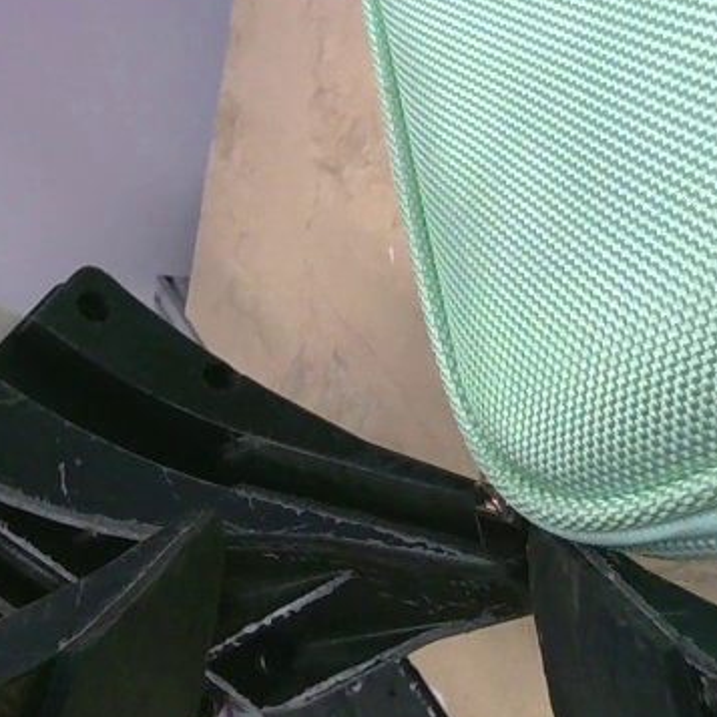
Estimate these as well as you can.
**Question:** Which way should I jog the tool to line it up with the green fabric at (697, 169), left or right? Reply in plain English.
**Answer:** Relative to the gripper, the green fabric at (697, 169) is on the right.

